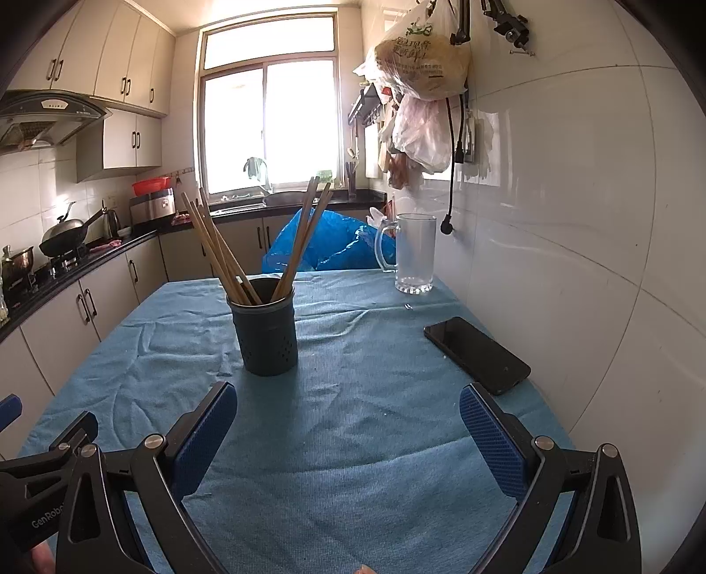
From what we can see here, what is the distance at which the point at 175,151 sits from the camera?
158.3 centimetres

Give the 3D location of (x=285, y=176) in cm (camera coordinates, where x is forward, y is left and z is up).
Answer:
(192.4, 49.4, 101.3)

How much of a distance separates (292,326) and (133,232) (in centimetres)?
176.3

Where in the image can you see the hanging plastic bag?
[419, 58]

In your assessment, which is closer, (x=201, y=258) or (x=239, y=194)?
(x=201, y=258)

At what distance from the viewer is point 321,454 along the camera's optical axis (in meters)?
0.222

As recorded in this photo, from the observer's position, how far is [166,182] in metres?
1.559

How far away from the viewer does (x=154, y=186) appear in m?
1.474

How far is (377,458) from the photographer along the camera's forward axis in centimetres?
21.7

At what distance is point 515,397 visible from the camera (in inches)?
10.40

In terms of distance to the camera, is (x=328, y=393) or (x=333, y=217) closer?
(x=328, y=393)

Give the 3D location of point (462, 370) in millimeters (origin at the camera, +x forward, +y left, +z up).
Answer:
(322, -148, -83)

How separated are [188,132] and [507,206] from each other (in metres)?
2.244

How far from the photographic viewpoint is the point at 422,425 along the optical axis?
0.248m

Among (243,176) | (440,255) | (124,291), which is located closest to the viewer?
(440,255)

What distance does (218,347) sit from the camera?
0.373 meters

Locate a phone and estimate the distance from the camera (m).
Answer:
(477,354), 0.334 m

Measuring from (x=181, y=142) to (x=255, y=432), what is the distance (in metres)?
2.304

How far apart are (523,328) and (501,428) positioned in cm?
48.2
